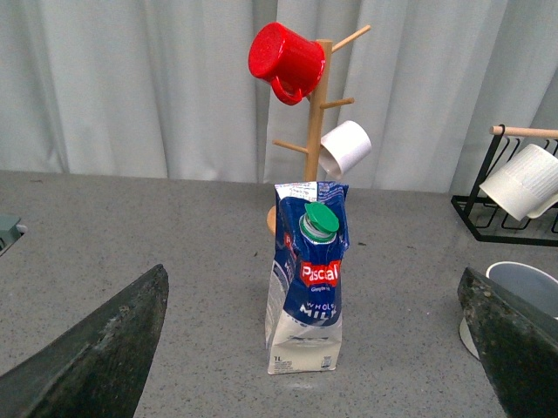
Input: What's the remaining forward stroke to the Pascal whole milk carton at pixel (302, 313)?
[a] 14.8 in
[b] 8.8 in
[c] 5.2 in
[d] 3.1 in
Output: c
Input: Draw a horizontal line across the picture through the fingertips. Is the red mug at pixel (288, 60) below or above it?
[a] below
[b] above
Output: b
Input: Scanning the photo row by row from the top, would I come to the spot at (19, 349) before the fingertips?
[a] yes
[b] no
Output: b
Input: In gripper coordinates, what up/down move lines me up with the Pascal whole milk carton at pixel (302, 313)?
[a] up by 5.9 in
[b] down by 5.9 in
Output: b
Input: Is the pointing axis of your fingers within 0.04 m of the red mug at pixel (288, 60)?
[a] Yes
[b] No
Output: a
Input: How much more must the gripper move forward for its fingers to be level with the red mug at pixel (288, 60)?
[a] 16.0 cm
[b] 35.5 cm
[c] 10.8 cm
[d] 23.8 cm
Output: b
